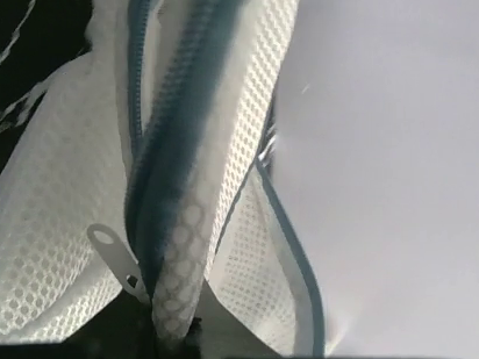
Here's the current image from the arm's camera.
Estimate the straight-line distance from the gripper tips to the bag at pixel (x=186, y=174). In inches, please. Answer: 2.9 inches
